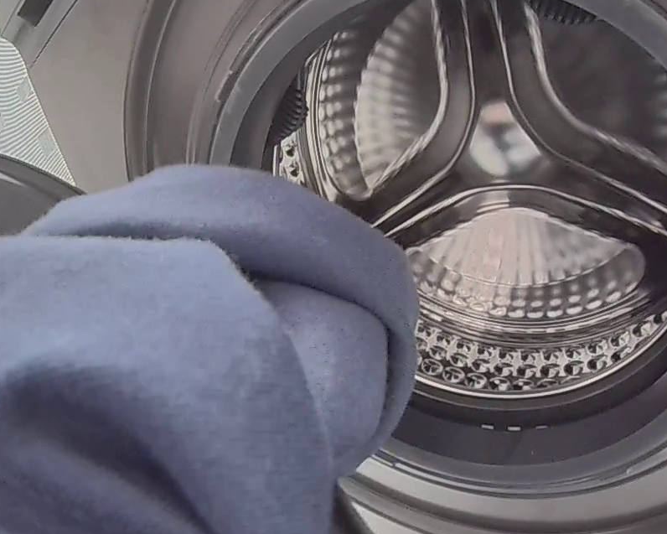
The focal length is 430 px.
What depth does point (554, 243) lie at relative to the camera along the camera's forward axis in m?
0.472

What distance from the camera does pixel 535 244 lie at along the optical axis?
1.588 feet

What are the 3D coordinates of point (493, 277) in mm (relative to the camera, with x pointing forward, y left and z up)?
(515, -192, -14)

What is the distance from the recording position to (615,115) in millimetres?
386

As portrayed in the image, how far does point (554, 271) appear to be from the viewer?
47.7 centimetres

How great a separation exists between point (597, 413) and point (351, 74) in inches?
17.44

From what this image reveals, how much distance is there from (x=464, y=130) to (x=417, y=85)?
0.074 metres

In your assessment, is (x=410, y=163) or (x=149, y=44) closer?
(x=149, y=44)

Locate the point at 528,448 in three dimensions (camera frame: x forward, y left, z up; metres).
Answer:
(0.280, -0.135, -0.124)

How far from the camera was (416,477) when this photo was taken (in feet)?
1.030

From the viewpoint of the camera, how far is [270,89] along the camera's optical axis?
0.239 metres

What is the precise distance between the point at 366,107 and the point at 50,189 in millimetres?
381

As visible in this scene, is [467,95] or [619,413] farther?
[467,95]

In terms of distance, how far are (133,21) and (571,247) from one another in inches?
18.63

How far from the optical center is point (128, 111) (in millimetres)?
276

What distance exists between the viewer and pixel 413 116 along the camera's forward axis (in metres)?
0.492

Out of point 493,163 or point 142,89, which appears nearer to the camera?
point 142,89
